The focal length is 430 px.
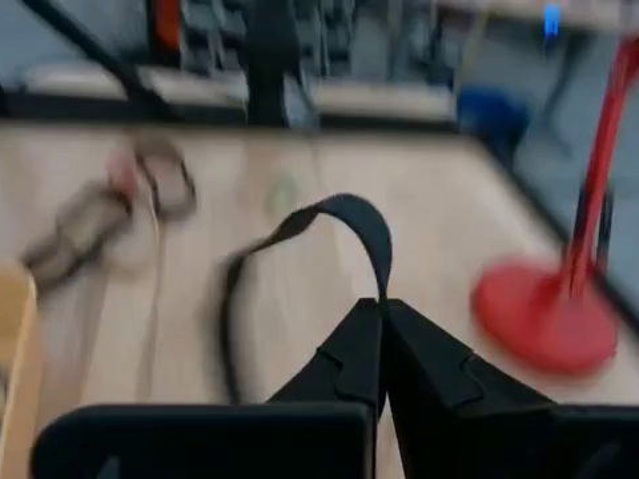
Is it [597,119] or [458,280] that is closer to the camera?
[458,280]

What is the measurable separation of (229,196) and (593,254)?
1.300 ft

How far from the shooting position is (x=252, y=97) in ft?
2.076

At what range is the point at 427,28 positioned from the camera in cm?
354.4

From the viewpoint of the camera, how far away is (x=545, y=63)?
3853 millimetres

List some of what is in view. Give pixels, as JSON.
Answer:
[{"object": "dark rubber band", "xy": [306, 253]}]

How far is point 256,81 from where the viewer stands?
0.616m

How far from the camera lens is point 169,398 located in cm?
33.4

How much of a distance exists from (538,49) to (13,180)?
4731mm

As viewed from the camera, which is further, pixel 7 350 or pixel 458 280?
pixel 458 280

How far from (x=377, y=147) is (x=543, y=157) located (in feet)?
7.604

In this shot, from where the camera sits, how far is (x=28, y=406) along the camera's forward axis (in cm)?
27.6

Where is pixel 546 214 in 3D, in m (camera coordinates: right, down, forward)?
(0.316, -0.034, 0.583)

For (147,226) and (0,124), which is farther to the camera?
(0,124)

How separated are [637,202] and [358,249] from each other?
254.1cm

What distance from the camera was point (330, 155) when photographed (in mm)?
632

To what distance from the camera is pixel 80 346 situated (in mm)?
355

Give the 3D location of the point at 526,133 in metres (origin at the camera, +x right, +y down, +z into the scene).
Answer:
(1.289, -0.658, 2.616)
